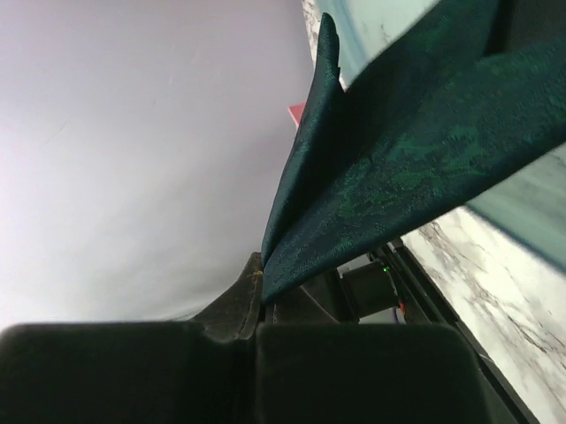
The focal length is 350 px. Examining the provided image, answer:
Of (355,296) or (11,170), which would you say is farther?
(11,170)

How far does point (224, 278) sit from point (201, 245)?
0.113 metres

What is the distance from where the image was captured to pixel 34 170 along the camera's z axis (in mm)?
545

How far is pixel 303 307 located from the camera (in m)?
0.086

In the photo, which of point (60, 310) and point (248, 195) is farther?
point (60, 310)

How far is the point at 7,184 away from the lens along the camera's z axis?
0.548 m

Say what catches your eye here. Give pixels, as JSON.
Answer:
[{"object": "tie", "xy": [398, 159]}]

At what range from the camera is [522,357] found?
0.231 meters

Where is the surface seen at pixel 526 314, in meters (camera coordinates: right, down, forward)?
(0.148, 0.062, 0.211)

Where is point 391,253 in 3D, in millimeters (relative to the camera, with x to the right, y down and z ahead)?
(133, 49, 436)

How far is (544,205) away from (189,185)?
1.798 ft

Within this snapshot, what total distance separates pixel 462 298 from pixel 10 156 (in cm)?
63.6

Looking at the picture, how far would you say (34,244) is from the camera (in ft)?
2.047

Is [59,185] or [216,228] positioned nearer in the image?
[59,185]

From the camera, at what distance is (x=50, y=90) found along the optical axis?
0.485m

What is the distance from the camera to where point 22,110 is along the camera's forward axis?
1.614 ft

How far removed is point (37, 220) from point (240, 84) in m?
0.425

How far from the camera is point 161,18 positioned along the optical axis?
464 mm
